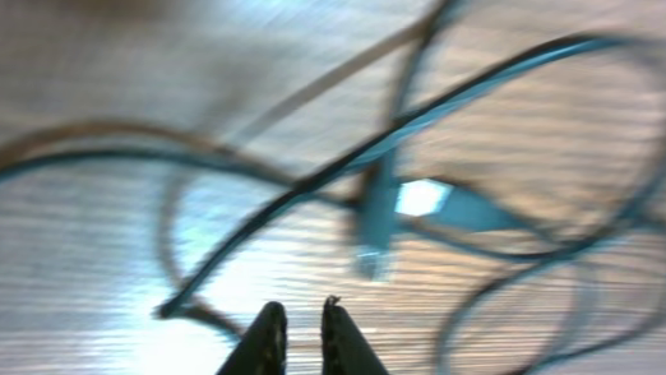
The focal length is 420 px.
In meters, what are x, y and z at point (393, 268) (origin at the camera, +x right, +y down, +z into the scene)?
(0.024, 0.033, 0.170)

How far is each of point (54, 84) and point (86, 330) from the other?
3.53 inches

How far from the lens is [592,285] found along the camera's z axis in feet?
0.732

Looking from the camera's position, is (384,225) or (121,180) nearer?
(121,180)

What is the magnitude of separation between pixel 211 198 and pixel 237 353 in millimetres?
68

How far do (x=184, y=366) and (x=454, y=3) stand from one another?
0.537ft

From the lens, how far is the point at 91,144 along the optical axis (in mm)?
107

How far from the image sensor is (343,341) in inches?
2.93

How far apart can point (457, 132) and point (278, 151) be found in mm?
61

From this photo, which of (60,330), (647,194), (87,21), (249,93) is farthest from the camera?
(647,194)

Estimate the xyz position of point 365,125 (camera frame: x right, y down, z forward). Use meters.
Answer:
(0.010, -0.019, 0.130)

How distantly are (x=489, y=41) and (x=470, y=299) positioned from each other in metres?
0.120

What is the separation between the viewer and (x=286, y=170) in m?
0.130

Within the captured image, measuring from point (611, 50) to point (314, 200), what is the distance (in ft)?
0.367

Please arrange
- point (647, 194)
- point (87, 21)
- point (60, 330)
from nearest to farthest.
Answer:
1. point (87, 21)
2. point (60, 330)
3. point (647, 194)

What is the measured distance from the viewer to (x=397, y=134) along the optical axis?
0.443 ft

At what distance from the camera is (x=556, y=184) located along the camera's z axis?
0.171m

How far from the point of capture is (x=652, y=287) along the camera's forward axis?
24.4cm

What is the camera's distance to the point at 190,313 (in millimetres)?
151

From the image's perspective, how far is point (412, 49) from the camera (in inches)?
4.74

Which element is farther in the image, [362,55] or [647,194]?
[647,194]

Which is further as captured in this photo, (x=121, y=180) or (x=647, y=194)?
(x=647, y=194)

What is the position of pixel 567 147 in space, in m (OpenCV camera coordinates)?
(0.089, -0.015, 0.161)
